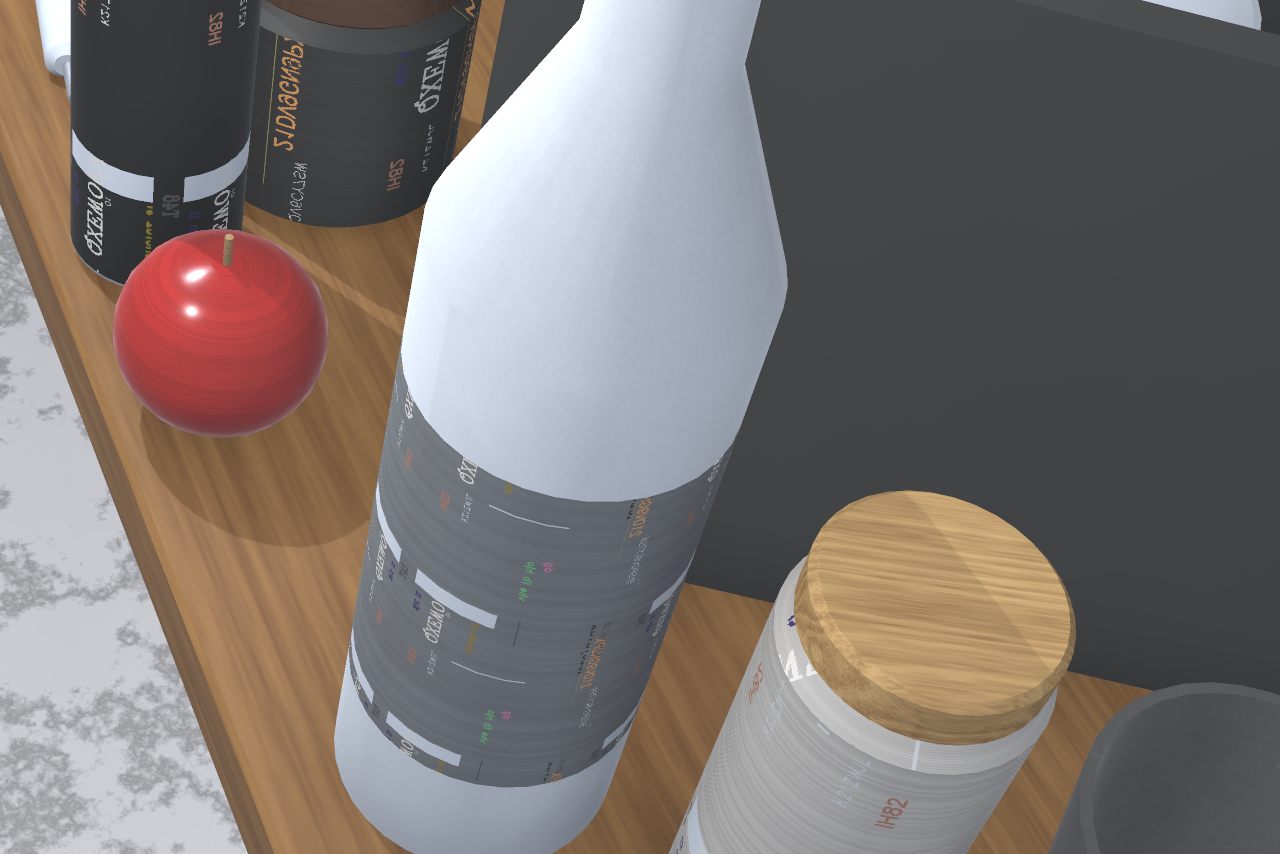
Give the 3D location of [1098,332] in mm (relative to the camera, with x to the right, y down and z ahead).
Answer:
(116, -24, 510)

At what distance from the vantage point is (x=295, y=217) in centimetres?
65.9

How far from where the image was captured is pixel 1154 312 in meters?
0.50

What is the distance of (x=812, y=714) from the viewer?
0.42 meters

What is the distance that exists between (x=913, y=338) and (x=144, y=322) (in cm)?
21.4

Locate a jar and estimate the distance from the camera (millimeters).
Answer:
(888, 687), 407 millimeters

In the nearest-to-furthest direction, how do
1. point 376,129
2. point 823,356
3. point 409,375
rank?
point 409,375 → point 823,356 → point 376,129

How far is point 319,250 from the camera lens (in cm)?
66.2

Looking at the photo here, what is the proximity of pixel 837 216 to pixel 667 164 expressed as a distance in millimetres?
130

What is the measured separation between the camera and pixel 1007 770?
1.408 ft

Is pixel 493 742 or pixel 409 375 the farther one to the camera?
pixel 493 742

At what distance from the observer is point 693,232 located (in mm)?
379

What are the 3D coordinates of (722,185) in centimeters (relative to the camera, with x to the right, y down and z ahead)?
(1.5, -4.5, 37.9)

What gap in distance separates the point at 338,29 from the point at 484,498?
240 mm

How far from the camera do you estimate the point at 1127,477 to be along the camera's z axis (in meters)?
0.55

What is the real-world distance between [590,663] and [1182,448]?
0.18 m

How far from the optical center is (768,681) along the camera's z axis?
0.44 m

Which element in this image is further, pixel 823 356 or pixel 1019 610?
pixel 823 356
